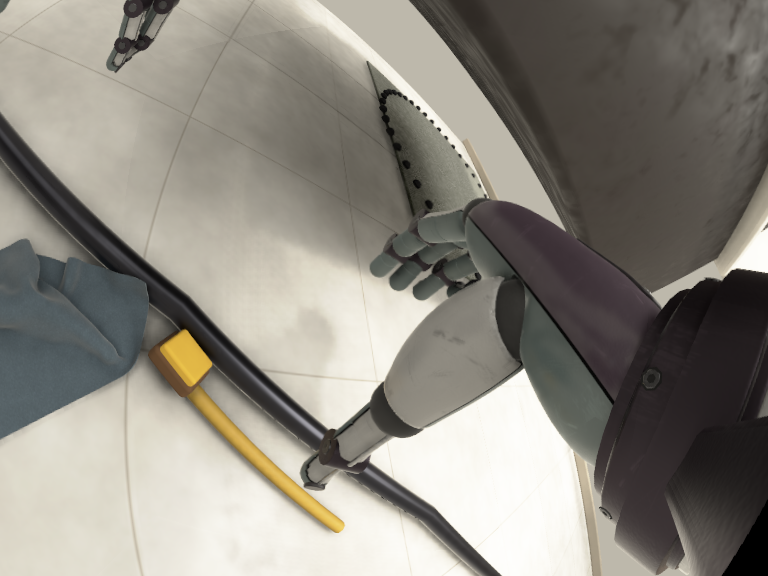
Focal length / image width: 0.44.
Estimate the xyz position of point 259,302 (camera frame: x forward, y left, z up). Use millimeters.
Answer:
(446, 173, -20)

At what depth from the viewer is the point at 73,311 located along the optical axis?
0.722ft

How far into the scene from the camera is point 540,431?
121.4 cm

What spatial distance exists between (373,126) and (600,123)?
3.331ft

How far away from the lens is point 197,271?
1.257ft

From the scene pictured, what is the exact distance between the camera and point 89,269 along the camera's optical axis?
260mm

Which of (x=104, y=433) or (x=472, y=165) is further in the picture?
(x=472, y=165)

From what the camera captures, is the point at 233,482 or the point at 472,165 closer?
the point at 233,482

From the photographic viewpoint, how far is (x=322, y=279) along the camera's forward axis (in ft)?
1.877

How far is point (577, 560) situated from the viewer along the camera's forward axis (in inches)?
42.51

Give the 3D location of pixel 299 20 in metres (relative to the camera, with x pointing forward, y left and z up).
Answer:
(1.067, 0.354, 1.120)

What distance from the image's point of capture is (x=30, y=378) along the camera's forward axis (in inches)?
6.92

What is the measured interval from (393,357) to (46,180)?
0.619 m

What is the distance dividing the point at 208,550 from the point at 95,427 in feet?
0.551

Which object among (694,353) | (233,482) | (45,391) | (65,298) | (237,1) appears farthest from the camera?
(237,1)

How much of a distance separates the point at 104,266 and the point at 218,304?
0.155 meters

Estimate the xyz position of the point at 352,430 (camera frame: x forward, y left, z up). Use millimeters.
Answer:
(121, 12, -55)

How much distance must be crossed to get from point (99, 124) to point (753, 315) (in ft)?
1.903

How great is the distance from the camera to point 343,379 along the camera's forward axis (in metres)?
0.512

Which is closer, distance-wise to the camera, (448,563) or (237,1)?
(448,563)

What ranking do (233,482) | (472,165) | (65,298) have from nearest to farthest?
(65,298) < (233,482) < (472,165)

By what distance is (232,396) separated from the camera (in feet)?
1.163

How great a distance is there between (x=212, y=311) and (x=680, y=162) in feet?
1.976
